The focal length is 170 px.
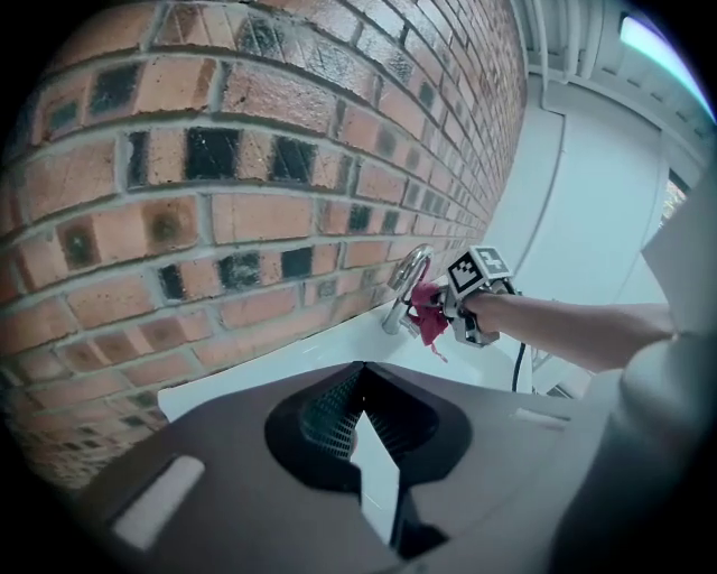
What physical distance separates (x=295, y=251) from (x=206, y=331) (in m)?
0.152

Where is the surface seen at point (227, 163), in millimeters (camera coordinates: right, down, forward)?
(-113, -104, 103)

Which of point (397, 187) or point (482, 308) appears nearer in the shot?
point (482, 308)

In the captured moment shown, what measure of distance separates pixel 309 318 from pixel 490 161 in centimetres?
88.9

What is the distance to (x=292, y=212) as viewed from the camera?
17.2 centimetres

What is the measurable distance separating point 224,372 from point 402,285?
31.1 cm

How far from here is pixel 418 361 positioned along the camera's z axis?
0.391 metres

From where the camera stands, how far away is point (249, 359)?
232mm

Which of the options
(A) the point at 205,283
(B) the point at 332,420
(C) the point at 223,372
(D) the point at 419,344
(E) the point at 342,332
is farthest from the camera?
(D) the point at 419,344

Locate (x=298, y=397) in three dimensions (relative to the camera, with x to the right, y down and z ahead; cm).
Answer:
(-2.8, 5.0, 6.5)

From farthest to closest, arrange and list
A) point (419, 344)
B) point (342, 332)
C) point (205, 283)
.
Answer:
point (419, 344)
point (342, 332)
point (205, 283)

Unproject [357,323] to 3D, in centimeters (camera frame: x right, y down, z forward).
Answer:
(-0.6, 9.2, 39.1)

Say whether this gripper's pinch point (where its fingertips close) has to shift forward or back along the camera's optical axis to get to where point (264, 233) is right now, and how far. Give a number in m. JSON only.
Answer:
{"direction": "forward", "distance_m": 0.053}

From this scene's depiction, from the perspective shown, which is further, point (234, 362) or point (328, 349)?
point (328, 349)

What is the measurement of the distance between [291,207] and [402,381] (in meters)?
0.188

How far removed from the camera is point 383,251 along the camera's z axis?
33.4 cm

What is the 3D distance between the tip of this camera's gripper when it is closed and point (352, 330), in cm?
26.9

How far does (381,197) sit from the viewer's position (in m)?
0.250

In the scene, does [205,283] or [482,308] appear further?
[482,308]

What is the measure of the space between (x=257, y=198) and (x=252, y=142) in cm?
5.2

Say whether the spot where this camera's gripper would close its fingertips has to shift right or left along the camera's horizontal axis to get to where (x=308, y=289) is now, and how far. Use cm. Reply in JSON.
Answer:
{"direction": "left", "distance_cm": 8.7}

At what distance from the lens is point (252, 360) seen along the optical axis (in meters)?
0.237

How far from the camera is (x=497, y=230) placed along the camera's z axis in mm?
1153

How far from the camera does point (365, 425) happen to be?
23.3 cm

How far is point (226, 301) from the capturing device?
16.7 cm

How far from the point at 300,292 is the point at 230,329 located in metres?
0.110

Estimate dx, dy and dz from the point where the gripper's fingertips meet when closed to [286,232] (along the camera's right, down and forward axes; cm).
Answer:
(-9.3, -11.3, 7.0)
